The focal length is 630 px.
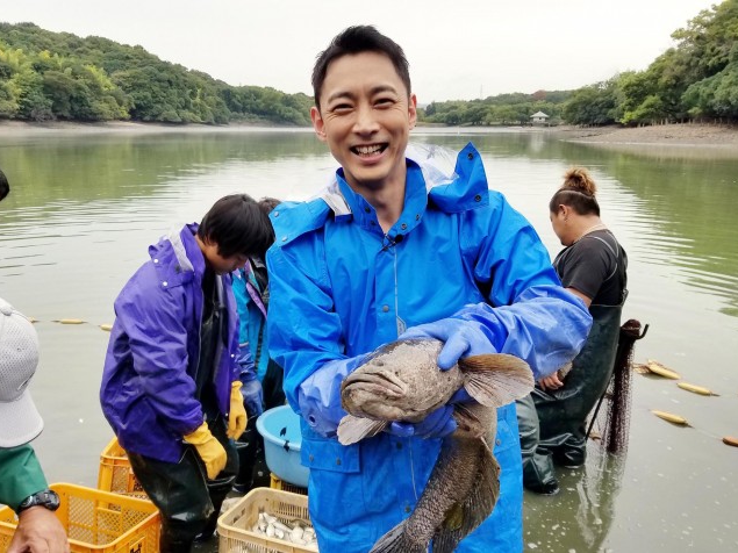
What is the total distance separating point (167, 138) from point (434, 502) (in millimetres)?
77035

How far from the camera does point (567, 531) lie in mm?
4409

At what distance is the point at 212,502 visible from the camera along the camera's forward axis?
13.0ft

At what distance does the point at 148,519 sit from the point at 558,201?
369 cm

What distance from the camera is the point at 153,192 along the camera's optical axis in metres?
22.9

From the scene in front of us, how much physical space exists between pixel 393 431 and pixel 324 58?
1271 millimetres

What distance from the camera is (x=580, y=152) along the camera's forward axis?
166 ft

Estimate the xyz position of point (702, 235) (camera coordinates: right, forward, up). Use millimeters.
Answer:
(8198, 15600, 1015)

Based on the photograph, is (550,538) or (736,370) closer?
(550,538)

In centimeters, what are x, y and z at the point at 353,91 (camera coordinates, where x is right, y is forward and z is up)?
(-5, 210, 62)

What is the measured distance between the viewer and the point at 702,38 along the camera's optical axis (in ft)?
256

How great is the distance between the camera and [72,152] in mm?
41629

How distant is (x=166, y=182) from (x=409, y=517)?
25934 millimetres

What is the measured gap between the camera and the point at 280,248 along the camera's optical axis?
2159 mm

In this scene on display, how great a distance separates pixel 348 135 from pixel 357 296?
0.54 m

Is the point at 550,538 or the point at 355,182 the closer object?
the point at 355,182

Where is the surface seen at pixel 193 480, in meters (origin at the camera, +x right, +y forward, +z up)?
(-1.01, 3.64, -1.17)

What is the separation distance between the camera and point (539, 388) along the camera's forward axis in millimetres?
5124

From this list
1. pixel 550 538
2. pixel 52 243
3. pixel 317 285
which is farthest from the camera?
pixel 52 243

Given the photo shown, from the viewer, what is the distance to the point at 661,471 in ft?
17.2

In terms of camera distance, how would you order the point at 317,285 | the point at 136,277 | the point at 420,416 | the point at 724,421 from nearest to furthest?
the point at 420,416 < the point at 317,285 < the point at 136,277 < the point at 724,421

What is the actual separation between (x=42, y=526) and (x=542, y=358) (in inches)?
75.8

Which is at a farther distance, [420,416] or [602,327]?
[602,327]
